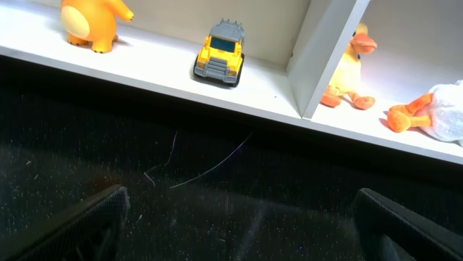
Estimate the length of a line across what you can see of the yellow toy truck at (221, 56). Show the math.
Real size ≈ 7.4 cm
Edge pixels: (215, 78), (231, 22)
Size in pixels = √((231 − 215)² + (78 − 22)²) = 58 px
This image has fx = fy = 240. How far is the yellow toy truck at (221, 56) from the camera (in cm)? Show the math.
Distance from the camera = focal length × real size / size in pixels = 240 × 7.4 / 58 = 30.6 cm
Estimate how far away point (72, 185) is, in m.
0.255
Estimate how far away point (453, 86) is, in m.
0.325
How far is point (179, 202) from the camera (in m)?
0.269
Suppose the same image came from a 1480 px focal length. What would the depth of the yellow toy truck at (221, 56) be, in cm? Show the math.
Distance from the camera = focal length × real size / size in pixels = 1480 × 7.4 / 58 = 188.8 cm
